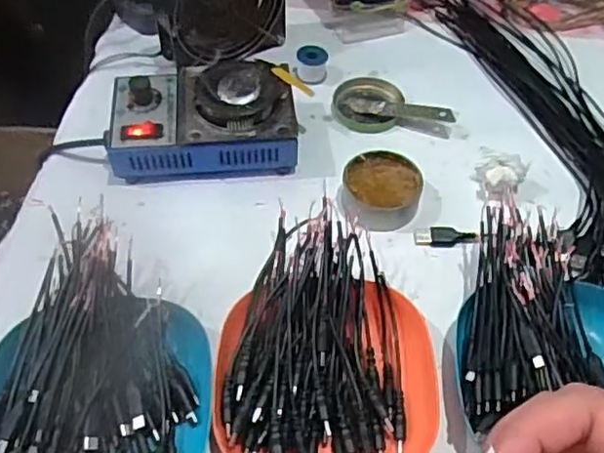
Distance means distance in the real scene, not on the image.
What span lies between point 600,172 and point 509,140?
0.272 ft

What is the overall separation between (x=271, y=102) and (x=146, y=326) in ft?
0.677

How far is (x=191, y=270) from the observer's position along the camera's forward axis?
0.483 meters

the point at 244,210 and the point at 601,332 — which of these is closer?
the point at 601,332

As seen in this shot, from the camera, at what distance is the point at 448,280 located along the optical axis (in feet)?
1.573

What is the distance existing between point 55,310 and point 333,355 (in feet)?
0.593

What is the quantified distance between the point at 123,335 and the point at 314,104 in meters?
0.285

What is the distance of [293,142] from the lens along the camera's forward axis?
51.9cm

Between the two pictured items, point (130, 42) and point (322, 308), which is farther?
point (130, 42)

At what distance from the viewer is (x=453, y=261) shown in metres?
0.489

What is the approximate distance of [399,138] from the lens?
22.30 inches

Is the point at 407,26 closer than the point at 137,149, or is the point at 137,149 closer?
the point at 137,149

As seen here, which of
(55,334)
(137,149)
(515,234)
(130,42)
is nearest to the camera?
(55,334)

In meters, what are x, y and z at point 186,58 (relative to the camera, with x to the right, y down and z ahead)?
(-0.108, -0.158, 0.599)

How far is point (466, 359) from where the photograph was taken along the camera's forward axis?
1.334 feet

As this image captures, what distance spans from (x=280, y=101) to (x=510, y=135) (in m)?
0.214

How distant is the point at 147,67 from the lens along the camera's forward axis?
622 millimetres

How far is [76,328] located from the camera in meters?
0.409

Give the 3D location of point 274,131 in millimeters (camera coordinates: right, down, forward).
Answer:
(-22, -77, 513)

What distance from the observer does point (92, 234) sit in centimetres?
43.4

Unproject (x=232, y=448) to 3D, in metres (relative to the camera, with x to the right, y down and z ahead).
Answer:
(-0.041, 0.133, 0.381)

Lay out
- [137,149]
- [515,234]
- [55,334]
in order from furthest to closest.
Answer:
[137,149] → [515,234] → [55,334]

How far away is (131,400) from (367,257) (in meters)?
0.177
